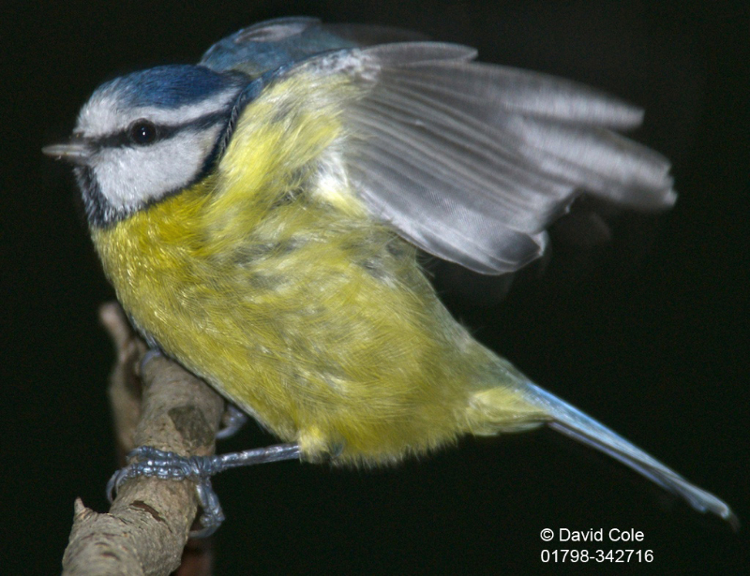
What distance separates the point at column 295, row 209 from the camera? Answer in a sentence. The photo places the point at column 295, row 209 at a depth of 15.9 centimeters.
Range to the blue tit? Answer in a sentence. The camera is separated from the blue tit by 16.1 centimeters.
Where along the depth axis is the point at column 415, row 353, counting from the camera? Answer in a sentence. Judging by eye, the point at column 415, row 353 is 17.0 centimeters from the camera.
How far does the camera sit from the point at column 296, row 370? Answer in a sentence. The point at column 296, row 370 is at a depth of 16.3 centimeters.
Tell me if the point at column 318, row 147 is beyond 10 centimeters from the camera. Yes or no? Yes
In the actual world, the point at column 415, row 353 is how far from the blue tit seen at column 340, row 228? Answer in a sentence. The distance separating the point at column 415, row 353 and the blue tit seen at column 340, row 228 is roughly 2.4 centimeters.
